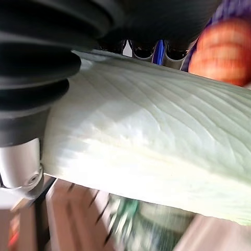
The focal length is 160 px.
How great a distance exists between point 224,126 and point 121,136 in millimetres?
51

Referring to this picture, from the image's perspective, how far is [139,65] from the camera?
0.304 ft

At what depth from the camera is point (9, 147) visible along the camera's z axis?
0.218 feet

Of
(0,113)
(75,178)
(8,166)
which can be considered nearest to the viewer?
(0,113)

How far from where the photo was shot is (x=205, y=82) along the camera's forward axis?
0.10 metres

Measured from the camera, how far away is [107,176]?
0.09 metres

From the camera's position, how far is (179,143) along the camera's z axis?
76 millimetres

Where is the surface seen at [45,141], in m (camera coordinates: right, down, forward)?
(-0.039, 0.008, 0.081)

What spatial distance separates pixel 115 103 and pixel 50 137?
35mm

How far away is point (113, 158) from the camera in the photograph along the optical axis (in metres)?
0.08

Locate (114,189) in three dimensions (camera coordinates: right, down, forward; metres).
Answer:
(-0.007, 0.039, 0.100)

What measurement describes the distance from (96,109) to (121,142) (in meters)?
0.02

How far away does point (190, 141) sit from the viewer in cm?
7.7

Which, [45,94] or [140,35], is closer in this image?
[45,94]

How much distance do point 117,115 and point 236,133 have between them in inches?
2.31

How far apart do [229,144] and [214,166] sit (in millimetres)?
13

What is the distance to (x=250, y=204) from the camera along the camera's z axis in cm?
9.0

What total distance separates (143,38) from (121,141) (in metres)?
0.05

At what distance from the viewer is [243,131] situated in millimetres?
81

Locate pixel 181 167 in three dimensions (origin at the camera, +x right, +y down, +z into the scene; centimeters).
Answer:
(2.7, 2.1, 7.9)

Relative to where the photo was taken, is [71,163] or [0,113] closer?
[0,113]

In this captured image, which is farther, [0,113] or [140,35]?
[140,35]

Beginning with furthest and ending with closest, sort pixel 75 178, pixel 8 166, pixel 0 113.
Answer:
1. pixel 75 178
2. pixel 8 166
3. pixel 0 113
